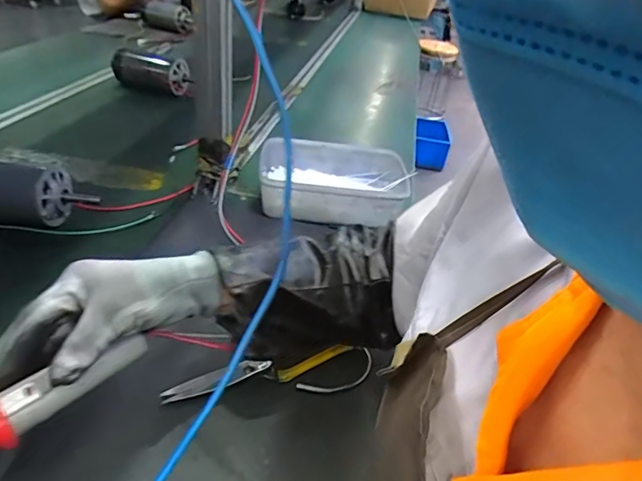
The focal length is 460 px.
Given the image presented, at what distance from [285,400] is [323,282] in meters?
0.124

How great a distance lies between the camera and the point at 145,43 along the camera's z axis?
1399 mm

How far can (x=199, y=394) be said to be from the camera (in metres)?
0.421

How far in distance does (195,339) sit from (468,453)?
26.3 cm

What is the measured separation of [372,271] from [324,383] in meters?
0.131

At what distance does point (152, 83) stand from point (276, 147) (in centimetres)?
46.9

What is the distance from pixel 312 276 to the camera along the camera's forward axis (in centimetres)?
41.4

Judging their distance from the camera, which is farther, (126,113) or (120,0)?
(120,0)

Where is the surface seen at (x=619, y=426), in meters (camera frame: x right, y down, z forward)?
(0.104, 0.065, 0.160)

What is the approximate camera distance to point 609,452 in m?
0.160

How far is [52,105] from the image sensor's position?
0.950m

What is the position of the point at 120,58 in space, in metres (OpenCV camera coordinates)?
(-0.453, -0.413, 1.042)

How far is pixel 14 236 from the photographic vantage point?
573mm

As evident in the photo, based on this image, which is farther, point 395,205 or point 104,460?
point 395,205

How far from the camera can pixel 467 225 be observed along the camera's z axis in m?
0.265

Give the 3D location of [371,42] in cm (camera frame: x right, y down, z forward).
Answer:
(24.4, -95.5, 221.7)

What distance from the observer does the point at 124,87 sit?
3.426ft

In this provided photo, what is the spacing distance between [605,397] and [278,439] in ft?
0.998

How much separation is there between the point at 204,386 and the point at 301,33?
1.884 m

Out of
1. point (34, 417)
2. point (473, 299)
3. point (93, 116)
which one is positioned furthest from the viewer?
point (93, 116)

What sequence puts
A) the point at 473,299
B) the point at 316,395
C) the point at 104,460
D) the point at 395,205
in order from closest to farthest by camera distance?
the point at 473,299, the point at 104,460, the point at 316,395, the point at 395,205

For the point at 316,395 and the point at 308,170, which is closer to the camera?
the point at 316,395

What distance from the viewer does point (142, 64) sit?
1.039m
